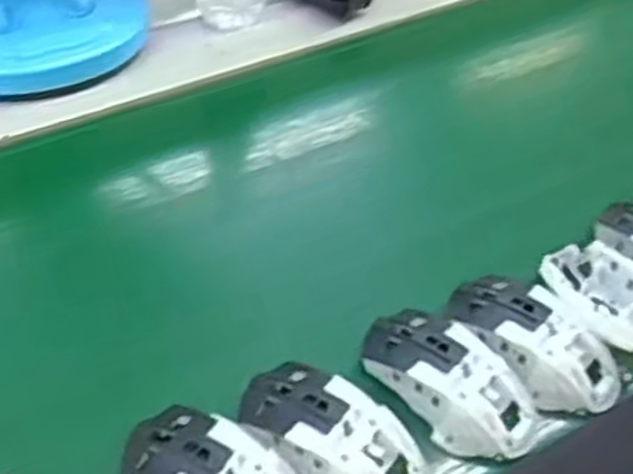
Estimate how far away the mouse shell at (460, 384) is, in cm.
54.9
